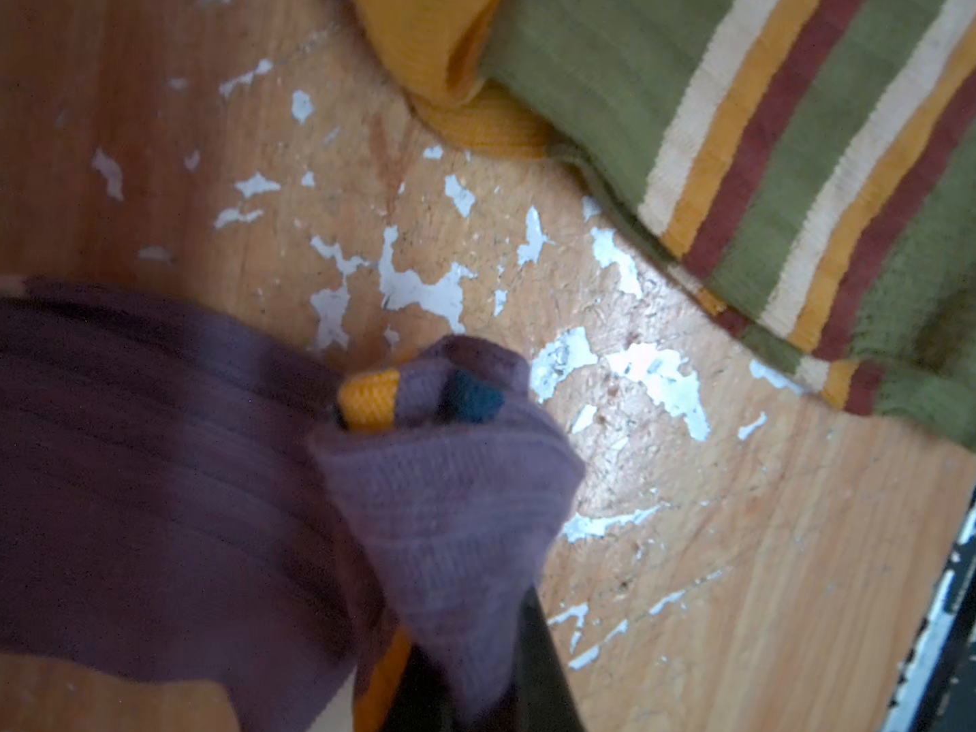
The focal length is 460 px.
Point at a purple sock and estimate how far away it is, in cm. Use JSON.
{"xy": [118, 469], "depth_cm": 12.2}
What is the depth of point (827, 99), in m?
0.116
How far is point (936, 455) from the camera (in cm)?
14.6
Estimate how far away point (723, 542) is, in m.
0.144
